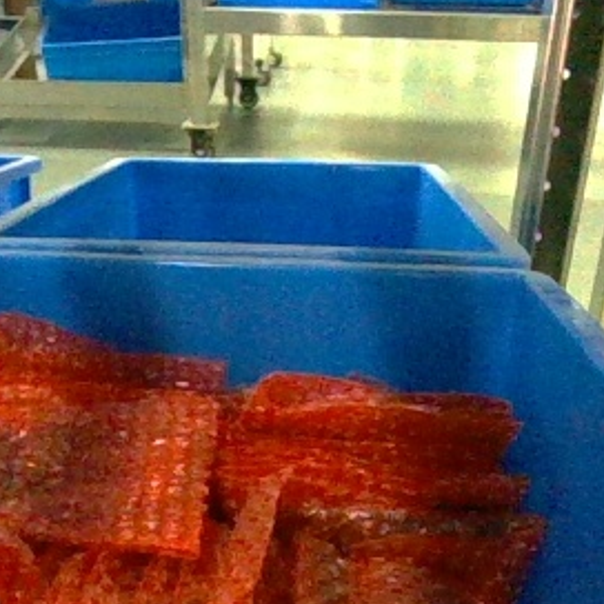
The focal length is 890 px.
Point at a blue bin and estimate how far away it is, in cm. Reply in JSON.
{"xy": [176, 220], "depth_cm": 97.1}
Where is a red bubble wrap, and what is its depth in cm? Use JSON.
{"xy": [107, 476], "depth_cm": 40.2}
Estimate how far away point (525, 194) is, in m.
0.797
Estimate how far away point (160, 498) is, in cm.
38.6
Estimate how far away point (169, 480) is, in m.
0.396
